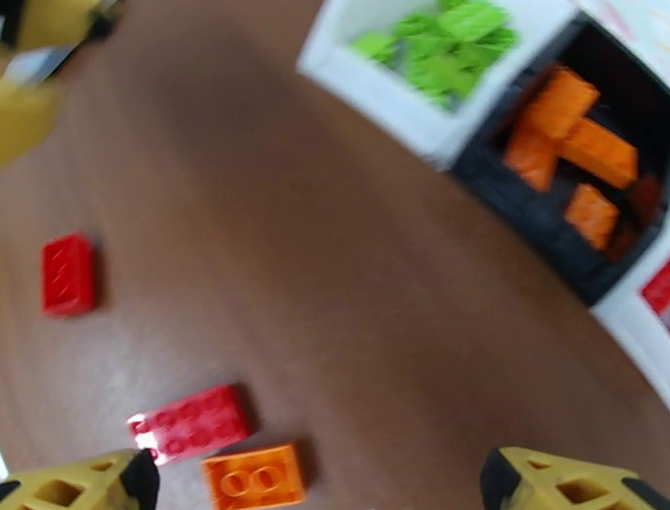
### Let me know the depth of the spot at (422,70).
About 0.266m.

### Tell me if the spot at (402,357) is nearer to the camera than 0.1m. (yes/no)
No.

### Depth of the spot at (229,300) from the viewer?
About 0.236m.

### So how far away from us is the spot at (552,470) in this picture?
About 0.070m.

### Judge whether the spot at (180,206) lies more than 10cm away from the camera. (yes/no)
Yes.

